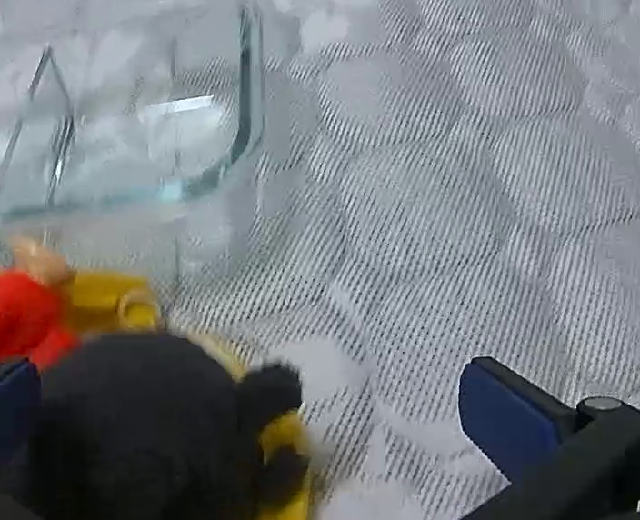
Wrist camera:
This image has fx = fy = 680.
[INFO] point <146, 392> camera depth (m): 0.171
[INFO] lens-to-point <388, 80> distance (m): 0.341
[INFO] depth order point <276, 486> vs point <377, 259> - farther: point <377, 259>
